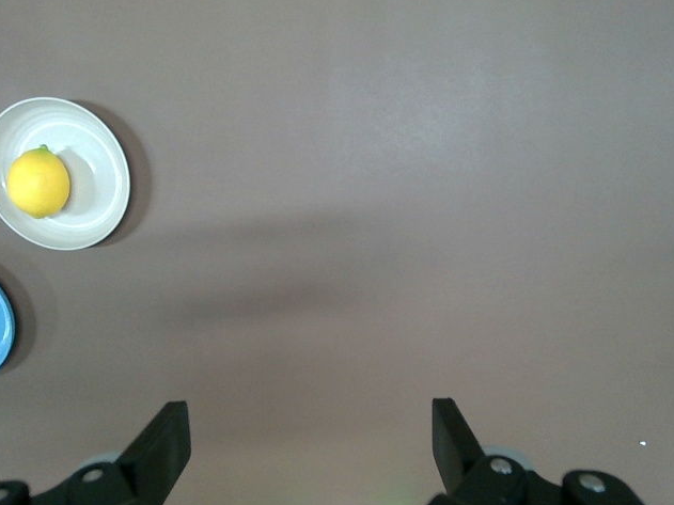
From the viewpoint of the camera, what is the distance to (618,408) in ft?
1.94

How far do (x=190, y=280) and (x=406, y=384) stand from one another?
0.34m

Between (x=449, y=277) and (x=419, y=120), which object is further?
(x=449, y=277)

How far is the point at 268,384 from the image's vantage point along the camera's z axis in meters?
0.61

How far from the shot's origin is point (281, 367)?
604mm

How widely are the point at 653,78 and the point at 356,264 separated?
0.44m

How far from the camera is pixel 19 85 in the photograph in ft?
1.79

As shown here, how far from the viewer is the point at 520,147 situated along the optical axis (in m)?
0.53

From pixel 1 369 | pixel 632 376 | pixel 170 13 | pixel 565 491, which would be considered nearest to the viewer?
pixel 565 491

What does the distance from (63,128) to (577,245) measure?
70.4 centimetres

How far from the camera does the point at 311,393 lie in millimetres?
609

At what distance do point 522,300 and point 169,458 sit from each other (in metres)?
0.54

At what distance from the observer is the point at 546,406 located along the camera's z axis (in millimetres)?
596

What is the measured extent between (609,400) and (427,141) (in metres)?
0.46

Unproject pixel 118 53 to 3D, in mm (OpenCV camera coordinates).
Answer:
(-284, -257, 533)

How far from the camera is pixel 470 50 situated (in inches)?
20.14

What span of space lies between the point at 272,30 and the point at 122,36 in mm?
195

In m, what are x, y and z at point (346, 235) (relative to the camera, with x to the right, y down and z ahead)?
(0.013, -0.023, 0.563)

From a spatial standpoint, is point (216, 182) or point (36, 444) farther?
point (36, 444)

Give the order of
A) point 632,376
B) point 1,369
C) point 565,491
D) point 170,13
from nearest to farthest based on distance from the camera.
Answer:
point 565,491, point 170,13, point 632,376, point 1,369

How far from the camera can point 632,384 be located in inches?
22.99

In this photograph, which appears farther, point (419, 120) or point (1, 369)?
point (1, 369)

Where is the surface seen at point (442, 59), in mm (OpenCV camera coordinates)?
(132, -242, 515)
